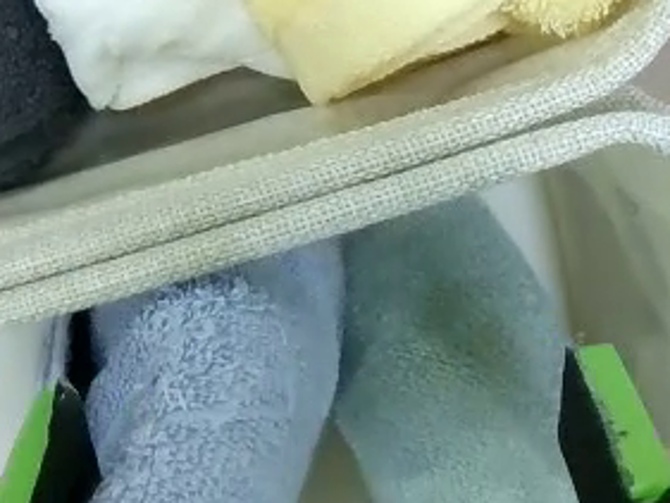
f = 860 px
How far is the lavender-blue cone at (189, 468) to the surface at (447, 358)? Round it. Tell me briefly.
13 cm or so.

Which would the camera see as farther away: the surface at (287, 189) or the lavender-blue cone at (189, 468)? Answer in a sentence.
The surface at (287, 189) is the more distant one.

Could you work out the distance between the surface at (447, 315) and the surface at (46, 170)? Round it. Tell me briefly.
Looks like 12 cm.

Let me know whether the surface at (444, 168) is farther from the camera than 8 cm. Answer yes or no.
yes

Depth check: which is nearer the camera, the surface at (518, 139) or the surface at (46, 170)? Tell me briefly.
Closer: the surface at (518, 139)

